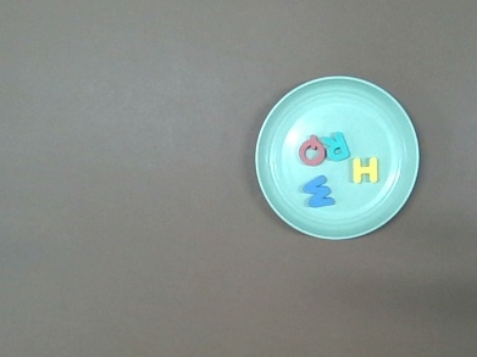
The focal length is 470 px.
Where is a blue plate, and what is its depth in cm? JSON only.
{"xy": [323, 133], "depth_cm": 60.0}
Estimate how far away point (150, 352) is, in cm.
65.4
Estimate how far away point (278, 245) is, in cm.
62.5
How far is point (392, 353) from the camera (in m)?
0.631
